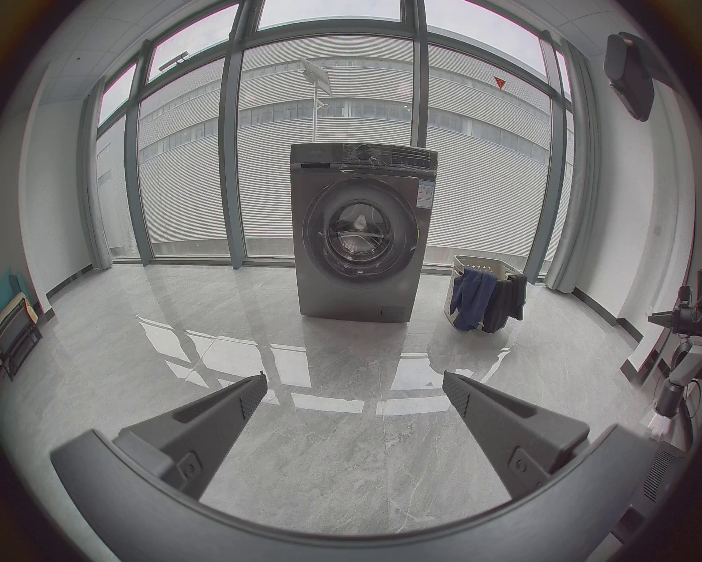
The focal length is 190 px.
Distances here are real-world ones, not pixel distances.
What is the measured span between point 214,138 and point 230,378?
1.81 m

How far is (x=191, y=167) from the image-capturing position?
1259 mm

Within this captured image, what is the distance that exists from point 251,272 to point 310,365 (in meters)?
1.13

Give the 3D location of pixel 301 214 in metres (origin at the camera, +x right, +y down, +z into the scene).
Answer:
(-0.204, -0.276, 0.760)

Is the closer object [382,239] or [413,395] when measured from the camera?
[413,395]

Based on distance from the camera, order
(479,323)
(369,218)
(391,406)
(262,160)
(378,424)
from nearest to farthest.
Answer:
1. (378,424)
2. (391,406)
3. (369,218)
4. (479,323)
5. (262,160)

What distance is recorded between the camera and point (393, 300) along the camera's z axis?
36.25 inches

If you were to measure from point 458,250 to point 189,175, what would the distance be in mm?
2596

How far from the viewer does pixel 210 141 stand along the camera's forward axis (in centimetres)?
116.8

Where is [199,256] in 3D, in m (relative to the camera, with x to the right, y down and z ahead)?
(-1.576, -0.252, 1.659)

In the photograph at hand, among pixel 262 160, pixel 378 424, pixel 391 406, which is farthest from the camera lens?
pixel 262 160

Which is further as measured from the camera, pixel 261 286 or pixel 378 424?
pixel 261 286

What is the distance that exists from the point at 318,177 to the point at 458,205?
128.8 centimetres

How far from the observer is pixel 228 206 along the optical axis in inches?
52.16

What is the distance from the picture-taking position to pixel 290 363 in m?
0.73

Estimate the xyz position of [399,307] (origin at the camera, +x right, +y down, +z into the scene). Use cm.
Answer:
(24.7, 13.8, 93.9)

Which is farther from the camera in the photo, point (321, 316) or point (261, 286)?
point (261, 286)

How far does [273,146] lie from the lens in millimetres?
1238

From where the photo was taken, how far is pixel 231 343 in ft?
2.60

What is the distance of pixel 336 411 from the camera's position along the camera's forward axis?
0.56 metres

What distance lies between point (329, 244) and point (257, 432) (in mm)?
757

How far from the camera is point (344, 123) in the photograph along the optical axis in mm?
1149

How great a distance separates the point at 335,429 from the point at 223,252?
1.80m
